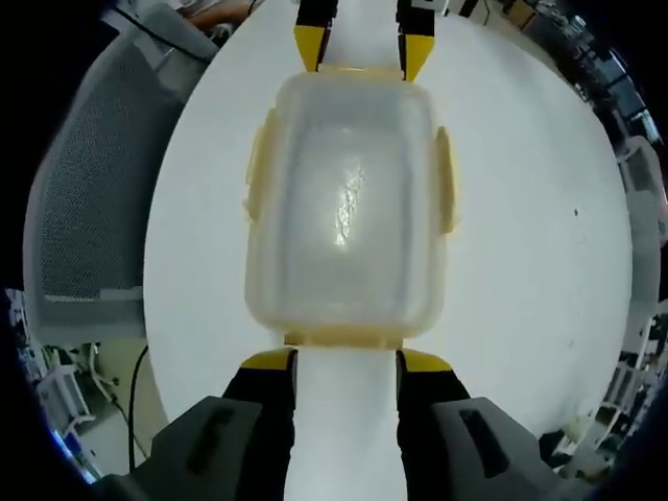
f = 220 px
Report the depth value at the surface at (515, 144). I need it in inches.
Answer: 7.6 in
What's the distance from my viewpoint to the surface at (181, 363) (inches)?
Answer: 6.6 in
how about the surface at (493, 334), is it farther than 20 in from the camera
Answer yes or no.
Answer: no
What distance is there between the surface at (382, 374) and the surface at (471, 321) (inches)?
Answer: 3.8 in
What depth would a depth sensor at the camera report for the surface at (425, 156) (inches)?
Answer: 7.3 in
